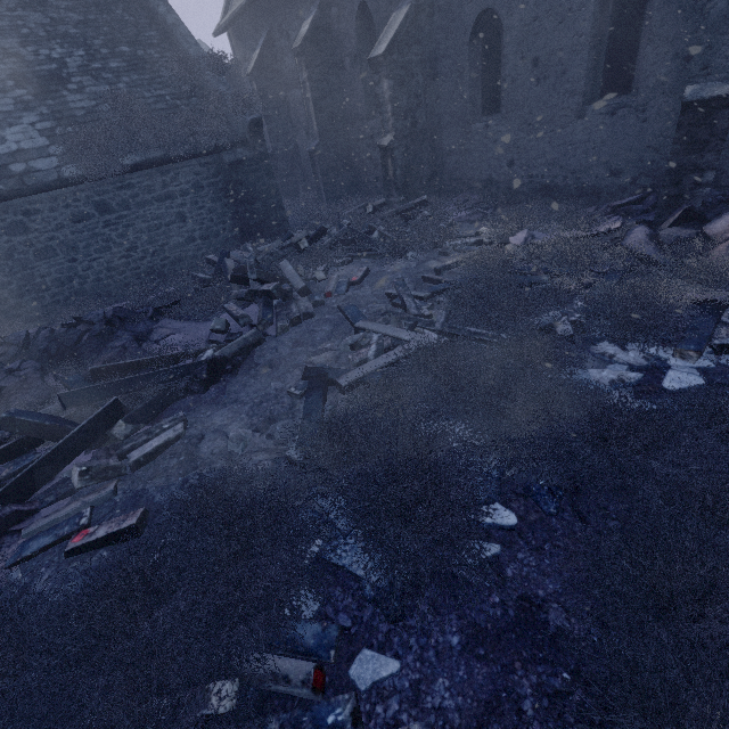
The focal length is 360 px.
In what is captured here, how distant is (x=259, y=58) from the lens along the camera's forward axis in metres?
14.4

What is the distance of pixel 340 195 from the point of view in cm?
1395

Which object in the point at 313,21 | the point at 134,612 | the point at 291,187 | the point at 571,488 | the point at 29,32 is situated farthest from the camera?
the point at 291,187

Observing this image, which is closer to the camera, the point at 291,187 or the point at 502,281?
the point at 502,281

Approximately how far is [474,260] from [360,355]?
314 cm

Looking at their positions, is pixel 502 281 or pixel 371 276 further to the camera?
pixel 371 276

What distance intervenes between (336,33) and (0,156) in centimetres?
980

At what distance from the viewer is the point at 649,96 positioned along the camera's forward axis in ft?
21.0

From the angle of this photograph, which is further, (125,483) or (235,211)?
(235,211)

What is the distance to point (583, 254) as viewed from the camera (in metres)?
5.75

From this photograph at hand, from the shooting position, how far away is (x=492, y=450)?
11.2ft

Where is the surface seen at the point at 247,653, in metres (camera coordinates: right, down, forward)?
(-0.71, 1.75, 2.21)

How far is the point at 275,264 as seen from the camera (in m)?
8.95

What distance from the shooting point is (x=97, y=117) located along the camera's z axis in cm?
881

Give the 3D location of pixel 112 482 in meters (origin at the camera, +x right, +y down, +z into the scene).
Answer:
(-2.68, 1.25, 3.87)

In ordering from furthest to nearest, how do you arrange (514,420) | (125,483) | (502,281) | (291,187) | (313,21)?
(291,187) > (313,21) > (502,281) > (125,483) > (514,420)

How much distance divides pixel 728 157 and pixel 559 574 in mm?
7948

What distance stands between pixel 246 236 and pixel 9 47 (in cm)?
670

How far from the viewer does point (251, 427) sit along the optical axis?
4.29m

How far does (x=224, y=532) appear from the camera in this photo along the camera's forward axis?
111 inches

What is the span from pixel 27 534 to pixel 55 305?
767cm

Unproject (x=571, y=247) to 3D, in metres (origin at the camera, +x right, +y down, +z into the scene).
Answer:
(3.45, -1.95, 6.09)

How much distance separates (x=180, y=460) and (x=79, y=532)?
1022 millimetres
